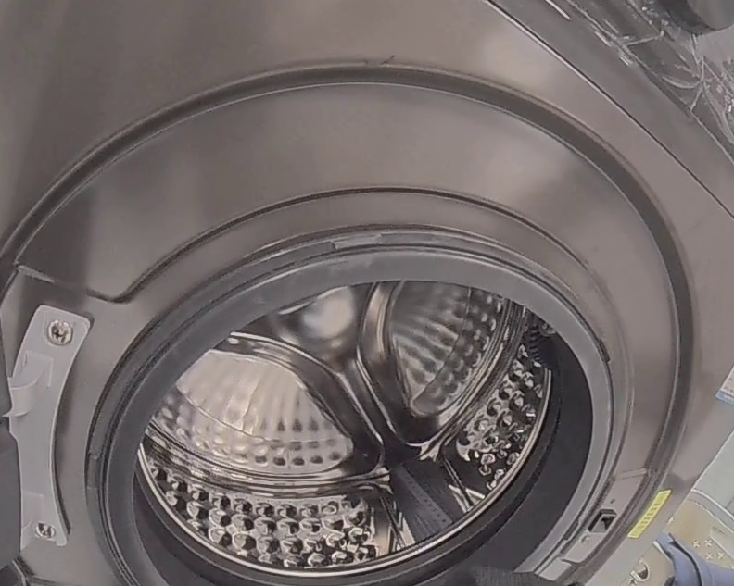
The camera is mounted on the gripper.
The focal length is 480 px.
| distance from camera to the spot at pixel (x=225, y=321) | 20.5 cm. |
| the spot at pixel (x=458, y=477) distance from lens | 57.3 cm. |
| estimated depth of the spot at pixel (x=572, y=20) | 18.0 cm. |
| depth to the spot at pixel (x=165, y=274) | 19.9 cm. |
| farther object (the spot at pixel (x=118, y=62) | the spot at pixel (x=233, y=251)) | The spot at pixel (x=233, y=251). |
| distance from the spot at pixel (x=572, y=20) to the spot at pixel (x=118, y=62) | 17.8 cm. |
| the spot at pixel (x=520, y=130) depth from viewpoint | 20.4 cm. |
